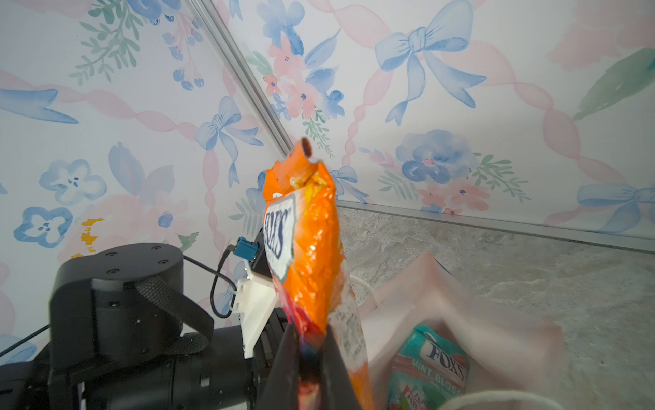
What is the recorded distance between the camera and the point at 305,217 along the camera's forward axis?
0.258 feet

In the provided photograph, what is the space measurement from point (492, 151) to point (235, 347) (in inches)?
19.87

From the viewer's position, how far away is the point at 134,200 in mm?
449

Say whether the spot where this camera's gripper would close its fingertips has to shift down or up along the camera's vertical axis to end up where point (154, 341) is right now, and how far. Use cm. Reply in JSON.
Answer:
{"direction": "down", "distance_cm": 3.6}

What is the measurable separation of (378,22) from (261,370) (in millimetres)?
470

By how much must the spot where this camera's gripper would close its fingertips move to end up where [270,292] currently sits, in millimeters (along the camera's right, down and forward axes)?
(-31, 16, 91)

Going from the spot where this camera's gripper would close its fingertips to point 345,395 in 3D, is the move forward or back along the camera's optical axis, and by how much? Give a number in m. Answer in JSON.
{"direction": "back", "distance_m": 0.035}

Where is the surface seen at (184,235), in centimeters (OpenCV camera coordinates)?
(-28.7, 6.5, 52.8)

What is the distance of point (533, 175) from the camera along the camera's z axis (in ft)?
1.362

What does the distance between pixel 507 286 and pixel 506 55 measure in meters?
0.359

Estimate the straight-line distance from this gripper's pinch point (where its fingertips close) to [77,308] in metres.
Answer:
0.139

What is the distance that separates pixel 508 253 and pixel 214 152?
2.196 ft

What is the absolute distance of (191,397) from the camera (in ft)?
0.553

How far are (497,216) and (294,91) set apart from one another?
1.771ft

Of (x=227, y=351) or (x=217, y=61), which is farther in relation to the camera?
(x=217, y=61)

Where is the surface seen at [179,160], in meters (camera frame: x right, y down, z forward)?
(-0.286, -0.092, 0.507)

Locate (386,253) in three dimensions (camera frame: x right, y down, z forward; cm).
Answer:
(19.0, 11.2, 57.0)

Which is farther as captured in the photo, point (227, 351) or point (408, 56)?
point (408, 56)

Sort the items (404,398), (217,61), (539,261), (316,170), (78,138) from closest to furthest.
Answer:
(316,170) → (404,398) → (78,138) → (539,261) → (217,61)

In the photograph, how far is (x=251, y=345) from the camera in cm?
18.8

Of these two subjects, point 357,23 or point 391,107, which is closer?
point 357,23

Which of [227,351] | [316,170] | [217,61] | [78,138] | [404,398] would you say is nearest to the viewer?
[316,170]

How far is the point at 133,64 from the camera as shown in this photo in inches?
16.97

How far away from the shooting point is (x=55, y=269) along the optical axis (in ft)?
1.230

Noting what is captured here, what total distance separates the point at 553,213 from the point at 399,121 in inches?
13.23

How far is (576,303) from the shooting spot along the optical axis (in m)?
0.365

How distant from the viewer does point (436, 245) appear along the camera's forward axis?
52.6cm
